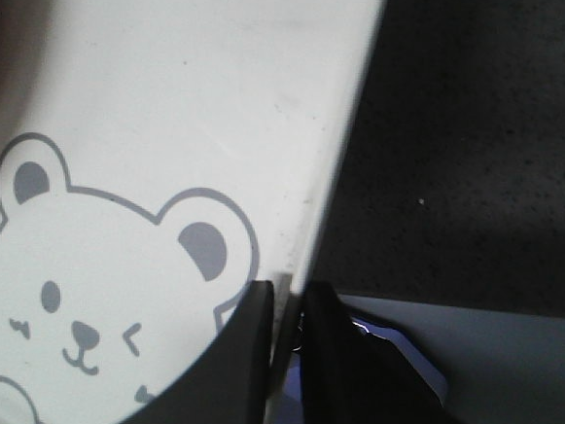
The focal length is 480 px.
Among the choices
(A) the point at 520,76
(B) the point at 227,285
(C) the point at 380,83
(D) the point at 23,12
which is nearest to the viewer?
(B) the point at 227,285

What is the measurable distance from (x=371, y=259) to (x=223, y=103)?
11.8cm

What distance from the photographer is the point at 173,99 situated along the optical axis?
0.145 m

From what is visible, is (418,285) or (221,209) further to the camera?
(418,285)

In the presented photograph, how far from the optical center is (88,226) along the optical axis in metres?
0.160

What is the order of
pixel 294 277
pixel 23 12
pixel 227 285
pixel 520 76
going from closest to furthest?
pixel 294 277
pixel 227 285
pixel 23 12
pixel 520 76

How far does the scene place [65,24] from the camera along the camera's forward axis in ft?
0.515

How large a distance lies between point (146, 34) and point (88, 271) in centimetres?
7.8

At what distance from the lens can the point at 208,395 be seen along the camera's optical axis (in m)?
0.071

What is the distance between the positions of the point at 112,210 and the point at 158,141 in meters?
0.028

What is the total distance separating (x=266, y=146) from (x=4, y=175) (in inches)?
3.97

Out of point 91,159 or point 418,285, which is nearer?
point 91,159

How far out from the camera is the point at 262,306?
101 mm

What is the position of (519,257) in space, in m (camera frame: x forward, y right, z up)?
(0.200, 0.098, -0.019)

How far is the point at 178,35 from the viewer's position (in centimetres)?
14.2

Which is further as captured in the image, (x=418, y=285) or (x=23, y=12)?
(x=418, y=285)

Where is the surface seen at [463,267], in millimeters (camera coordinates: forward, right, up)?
(210, 78, -24)

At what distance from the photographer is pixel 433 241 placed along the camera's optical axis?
21.4 cm

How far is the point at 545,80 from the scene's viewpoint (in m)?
0.197

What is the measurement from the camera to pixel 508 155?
0.202 metres

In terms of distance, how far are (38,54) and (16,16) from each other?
0.057 feet

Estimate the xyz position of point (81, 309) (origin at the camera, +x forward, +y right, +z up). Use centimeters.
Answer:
(16.3, -6.6, -3.2)

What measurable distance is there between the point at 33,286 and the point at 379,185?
0.147 metres
